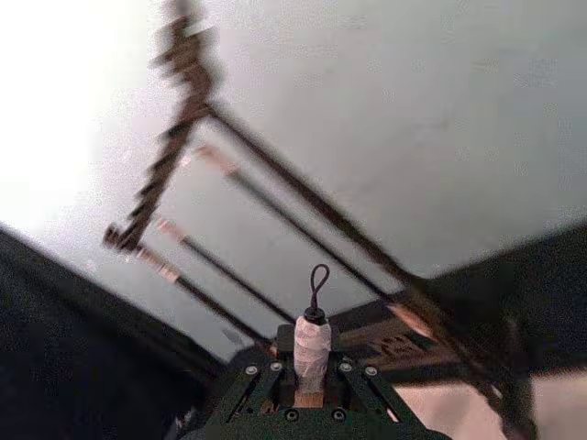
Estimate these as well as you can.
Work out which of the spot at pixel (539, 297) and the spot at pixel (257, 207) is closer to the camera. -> Closer: the spot at pixel (539, 297)
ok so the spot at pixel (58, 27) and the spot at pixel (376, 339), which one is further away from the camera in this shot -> The spot at pixel (58, 27).
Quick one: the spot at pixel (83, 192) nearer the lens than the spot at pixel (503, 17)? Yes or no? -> no
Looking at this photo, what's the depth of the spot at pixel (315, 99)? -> 372 mm or so.
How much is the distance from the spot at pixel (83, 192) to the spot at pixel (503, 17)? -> The distance is about 716 mm.
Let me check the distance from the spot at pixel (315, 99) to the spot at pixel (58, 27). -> ~336 mm
